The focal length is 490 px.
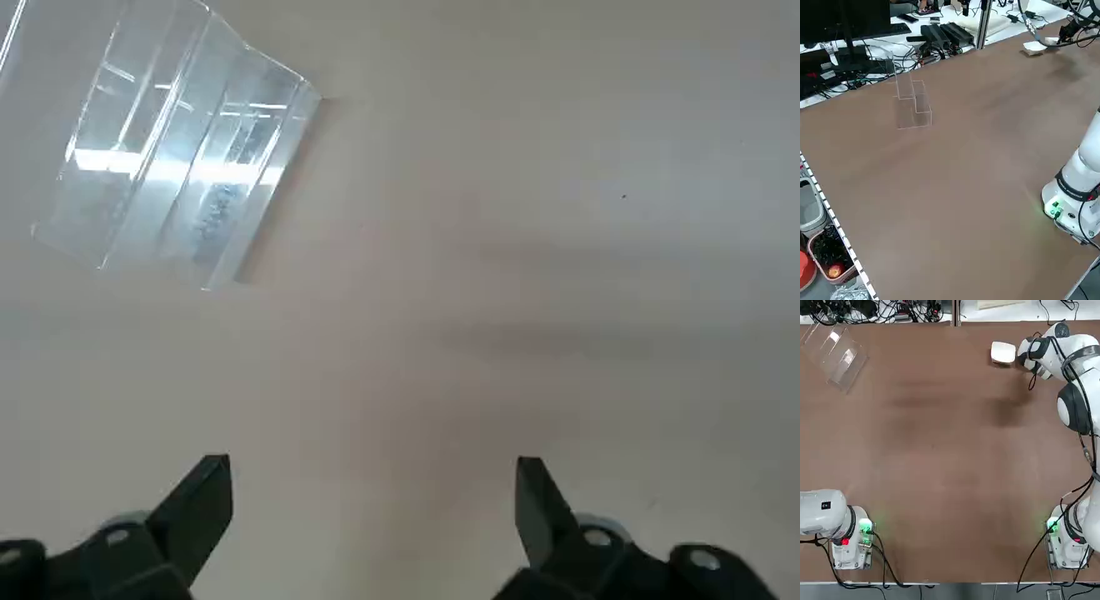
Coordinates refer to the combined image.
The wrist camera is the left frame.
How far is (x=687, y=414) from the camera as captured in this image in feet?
1.964

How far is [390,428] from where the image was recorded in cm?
60.0

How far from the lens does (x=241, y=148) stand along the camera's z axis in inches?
21.06

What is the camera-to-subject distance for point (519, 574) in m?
0.082

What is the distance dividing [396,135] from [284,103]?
4.97 inches

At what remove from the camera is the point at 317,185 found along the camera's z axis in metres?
0.549

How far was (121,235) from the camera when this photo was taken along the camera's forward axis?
55.2 cm

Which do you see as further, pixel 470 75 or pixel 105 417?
pixel 105 417

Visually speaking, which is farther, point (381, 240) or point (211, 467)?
point (381, 240)

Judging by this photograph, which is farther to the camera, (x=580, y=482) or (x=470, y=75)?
(x=580, y=482)

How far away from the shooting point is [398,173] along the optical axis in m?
0.547

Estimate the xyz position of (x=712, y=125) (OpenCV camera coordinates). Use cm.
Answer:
(34.9, -20.3, 53.9)

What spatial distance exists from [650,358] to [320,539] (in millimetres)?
475

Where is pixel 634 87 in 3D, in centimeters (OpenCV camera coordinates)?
(25.6, -24.3, 53.1)

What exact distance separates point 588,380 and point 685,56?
14.91 inches

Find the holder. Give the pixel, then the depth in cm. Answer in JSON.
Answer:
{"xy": [176, 150], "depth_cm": 53.4}

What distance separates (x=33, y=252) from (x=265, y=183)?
0.288 m

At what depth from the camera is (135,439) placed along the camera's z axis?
0.603 m
